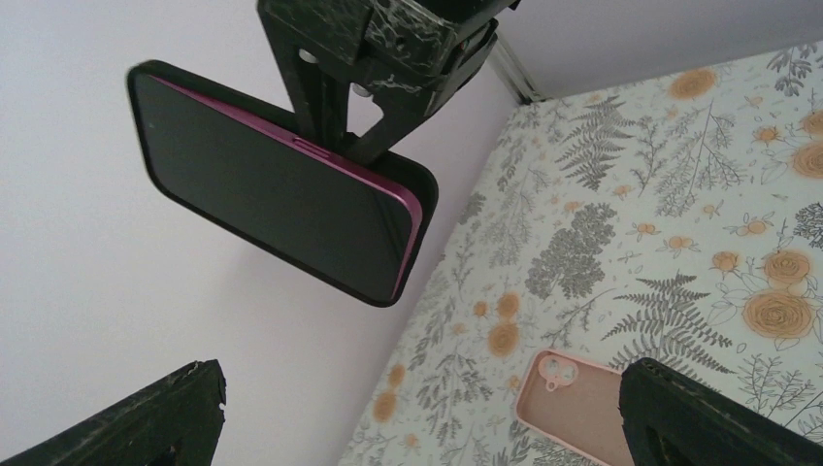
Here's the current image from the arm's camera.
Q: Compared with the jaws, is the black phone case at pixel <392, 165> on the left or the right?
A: Looks like left.
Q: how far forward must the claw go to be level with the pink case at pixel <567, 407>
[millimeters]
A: 203 mm in the pointing direction.
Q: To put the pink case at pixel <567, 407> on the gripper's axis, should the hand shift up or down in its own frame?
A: In the gripper's frame, the vertical direction toward the pink case at pixel <567, 407> is down.
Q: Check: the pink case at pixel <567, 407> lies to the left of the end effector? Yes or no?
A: No.
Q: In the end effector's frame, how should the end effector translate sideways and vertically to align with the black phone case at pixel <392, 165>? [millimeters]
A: Go 11 mm to the left and 25 mm up.
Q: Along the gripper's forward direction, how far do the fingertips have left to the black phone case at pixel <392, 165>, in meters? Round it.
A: Approximately 0.09 m.
